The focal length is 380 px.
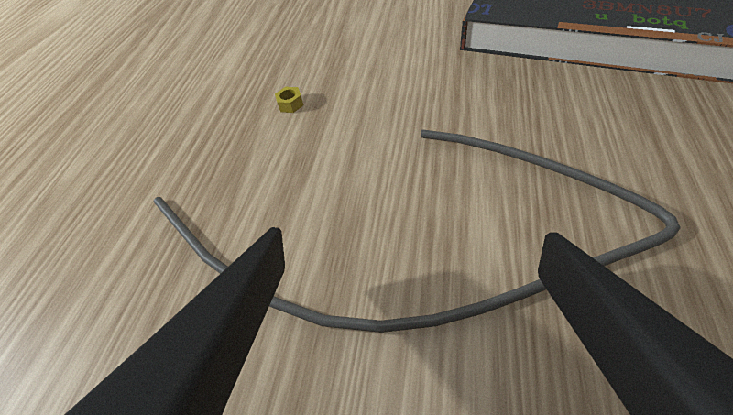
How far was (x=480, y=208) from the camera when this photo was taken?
0.151 m

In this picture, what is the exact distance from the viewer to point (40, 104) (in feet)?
0.766

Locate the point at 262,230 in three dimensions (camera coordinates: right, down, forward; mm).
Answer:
(-43, 9, 157)

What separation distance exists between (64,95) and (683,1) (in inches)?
13.72

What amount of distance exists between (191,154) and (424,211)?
0.393ft

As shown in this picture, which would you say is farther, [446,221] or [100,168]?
[100,168]

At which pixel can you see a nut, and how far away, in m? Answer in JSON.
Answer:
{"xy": [289, 103], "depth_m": 0.196}

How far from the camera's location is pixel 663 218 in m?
0.137

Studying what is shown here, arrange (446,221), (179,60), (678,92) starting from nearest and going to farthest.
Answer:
(446,221) < (678,92) < (179,60)

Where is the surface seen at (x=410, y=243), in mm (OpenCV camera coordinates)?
(17, 14, 145)

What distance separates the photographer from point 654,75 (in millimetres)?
187

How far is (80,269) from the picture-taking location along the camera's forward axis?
0.155 meters

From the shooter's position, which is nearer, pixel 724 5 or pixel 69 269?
pixel 69 269

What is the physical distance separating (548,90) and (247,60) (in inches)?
6.80

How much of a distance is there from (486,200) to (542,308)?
0.047 meters

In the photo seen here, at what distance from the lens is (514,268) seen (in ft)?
0.441

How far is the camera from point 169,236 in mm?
160

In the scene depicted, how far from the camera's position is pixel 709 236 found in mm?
134
